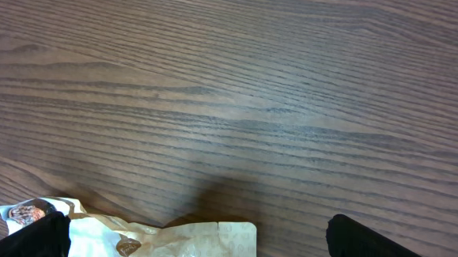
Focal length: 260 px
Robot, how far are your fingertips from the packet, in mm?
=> 141 mm
